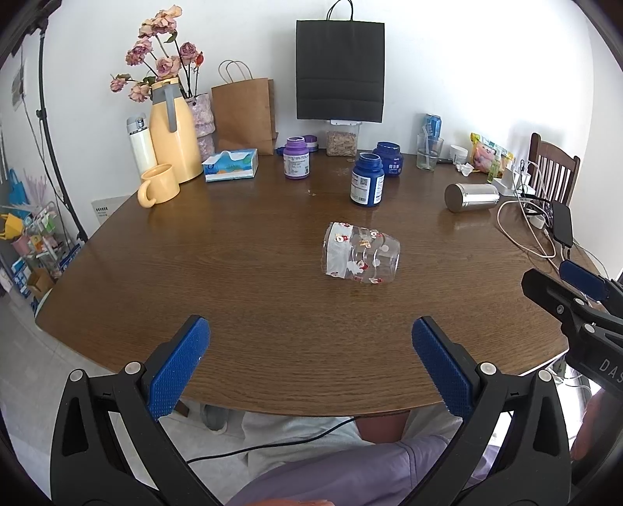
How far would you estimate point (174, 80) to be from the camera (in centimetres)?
44.9

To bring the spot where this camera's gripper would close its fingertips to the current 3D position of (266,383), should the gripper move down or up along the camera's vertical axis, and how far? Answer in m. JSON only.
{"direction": "down", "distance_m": 0.103}

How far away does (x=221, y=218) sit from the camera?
446 millimetres

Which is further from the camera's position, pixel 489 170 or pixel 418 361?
pixel 489 170

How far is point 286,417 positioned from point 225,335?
15.2 cm

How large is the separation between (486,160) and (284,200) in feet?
2.427

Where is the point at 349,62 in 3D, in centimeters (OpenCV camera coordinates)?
(11.0, -51.2, 51.3)

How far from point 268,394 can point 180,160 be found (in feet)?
2.008

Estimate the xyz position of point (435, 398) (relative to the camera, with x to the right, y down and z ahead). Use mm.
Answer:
(131, 156, 186)

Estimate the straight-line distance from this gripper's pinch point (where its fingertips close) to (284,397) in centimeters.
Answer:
13.4

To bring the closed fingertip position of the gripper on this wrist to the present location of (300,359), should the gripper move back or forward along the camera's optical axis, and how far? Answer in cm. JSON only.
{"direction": "forward", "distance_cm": 10.3}

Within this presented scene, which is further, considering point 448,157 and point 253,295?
point 448,157

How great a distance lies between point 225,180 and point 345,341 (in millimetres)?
515

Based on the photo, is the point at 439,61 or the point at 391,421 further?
the point at 439,61

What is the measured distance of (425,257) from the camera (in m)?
0.352

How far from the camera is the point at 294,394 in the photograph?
0.203 m

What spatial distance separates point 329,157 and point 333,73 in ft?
0.882

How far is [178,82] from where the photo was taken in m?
0.471

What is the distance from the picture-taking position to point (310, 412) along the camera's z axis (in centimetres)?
18.8

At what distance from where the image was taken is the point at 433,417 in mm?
281

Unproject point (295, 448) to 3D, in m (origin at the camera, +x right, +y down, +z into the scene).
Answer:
(-0.019, 0.271, 0.238)

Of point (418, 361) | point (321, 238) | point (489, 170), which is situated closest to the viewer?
point (418, 361)

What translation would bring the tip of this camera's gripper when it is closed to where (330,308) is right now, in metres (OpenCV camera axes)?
(0.026, 0.040, 0.155)

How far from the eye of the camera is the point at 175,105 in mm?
446

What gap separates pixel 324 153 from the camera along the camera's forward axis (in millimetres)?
751

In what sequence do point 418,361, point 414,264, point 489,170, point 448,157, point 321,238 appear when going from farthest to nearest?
point 448,157, point 489,170, point 321,238, point 414,264, point 418,361

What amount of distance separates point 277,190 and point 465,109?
76.1cm
